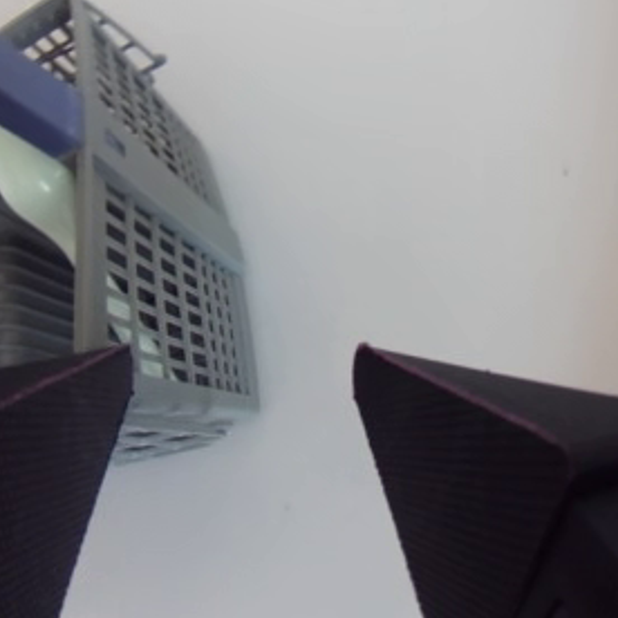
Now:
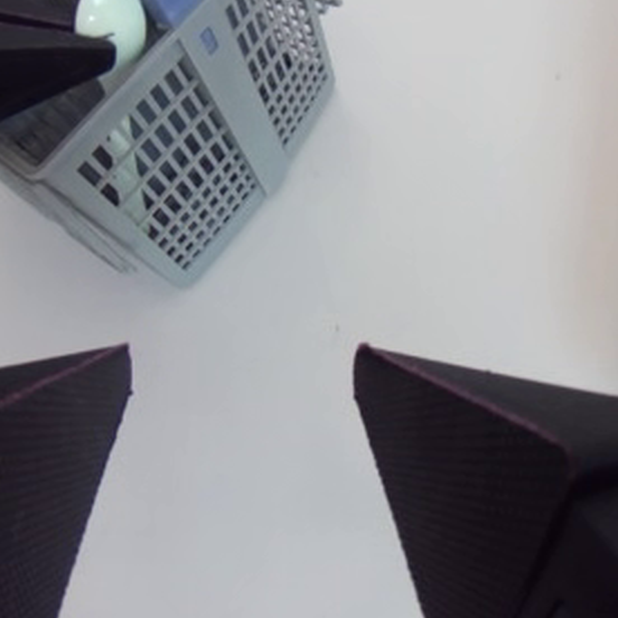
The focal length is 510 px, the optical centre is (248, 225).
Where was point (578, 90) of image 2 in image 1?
[591, 189]
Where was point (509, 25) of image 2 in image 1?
[505, 93]
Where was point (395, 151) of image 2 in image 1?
[356, 291]
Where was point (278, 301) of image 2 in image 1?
[228, 471]
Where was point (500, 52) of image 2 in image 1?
[493, 137]
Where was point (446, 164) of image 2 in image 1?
[418, 310]
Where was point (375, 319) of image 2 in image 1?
[329, 498]
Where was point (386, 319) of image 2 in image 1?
[341, 498]
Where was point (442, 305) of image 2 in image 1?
hidden
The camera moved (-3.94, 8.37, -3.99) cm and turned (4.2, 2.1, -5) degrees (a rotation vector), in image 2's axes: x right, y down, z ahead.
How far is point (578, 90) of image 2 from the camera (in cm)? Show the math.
Match in image 1: (591, 189)
Lens distortion: too large to triangulate
Estimated depth ≈ 22.7 cm
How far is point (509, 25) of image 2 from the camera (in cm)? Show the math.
Match in image 1: (505, 93)
Lens distortion: too large to triangulate
Estimated depth ≈ 25.9 cm
